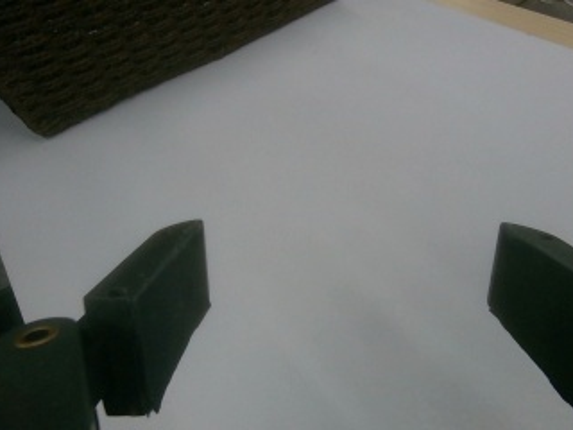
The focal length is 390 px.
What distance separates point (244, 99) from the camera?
36.6 centimeters
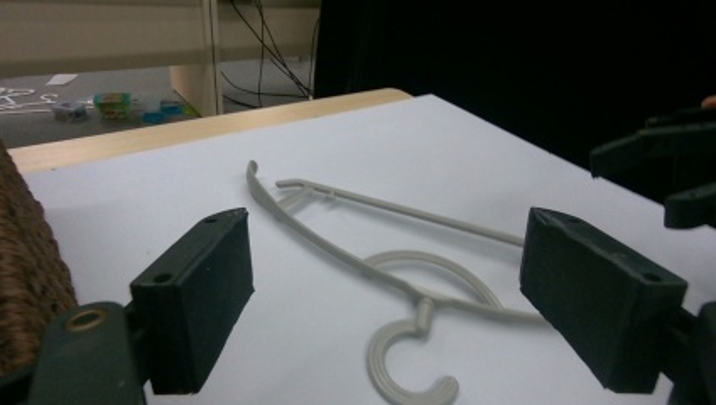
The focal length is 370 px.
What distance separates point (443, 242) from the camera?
36.8 centimeters
